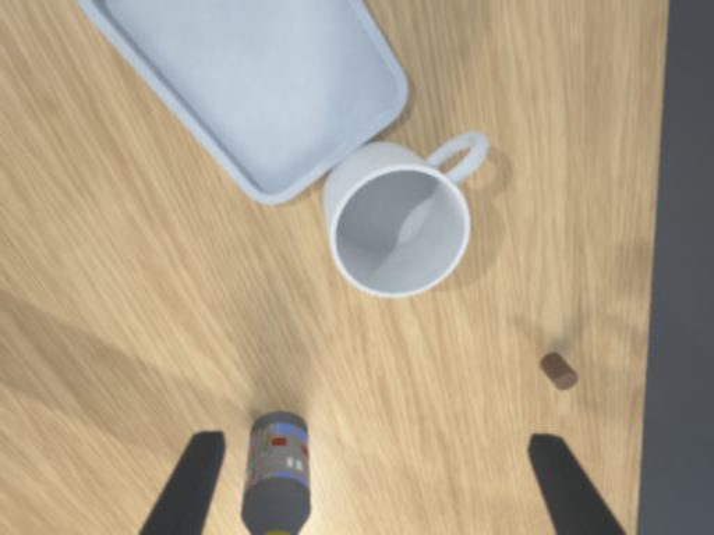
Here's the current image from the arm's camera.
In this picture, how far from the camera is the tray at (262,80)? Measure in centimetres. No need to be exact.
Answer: 28 centimetres
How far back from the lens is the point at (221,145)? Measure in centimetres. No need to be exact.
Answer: 29 centimetres
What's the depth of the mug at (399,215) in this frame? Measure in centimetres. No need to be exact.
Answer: 33 centimetres
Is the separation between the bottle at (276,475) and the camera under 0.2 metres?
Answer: no
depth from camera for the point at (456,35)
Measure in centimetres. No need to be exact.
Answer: 28 centimetres
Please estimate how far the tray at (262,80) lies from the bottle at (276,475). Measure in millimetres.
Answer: 299 millimetres
